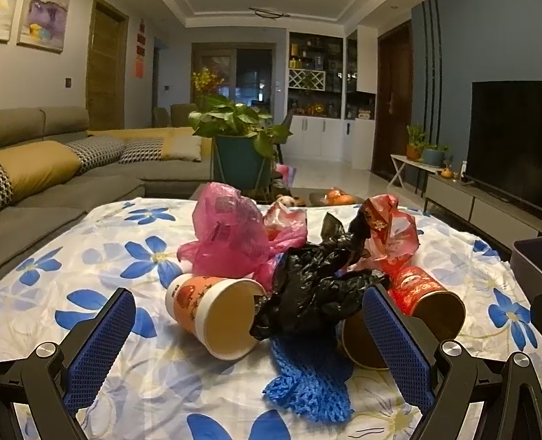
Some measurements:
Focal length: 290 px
what depth is the tabletop located at [158, 388] at
A: 0.1 metres B: 0.2 metres
Answer: B: 0.2 metres
Which is the more distant of the spot at pixel [384, 47] and the spot at pixel [462, 276]?
A: the spot at pixel [462, 276] B: the spot at pixel [384, 47]
Answer: B: the spot at pixel [384, 47]
Ranking the spot at pixel [347, 74] and the spot at pixel [137, 97] by distance from the camera, which comes out farther?
A: the spot at pixel [347, 74] B: the spot at pixel [137, 97]
Answer: A: the spot at pixel [347, 74]
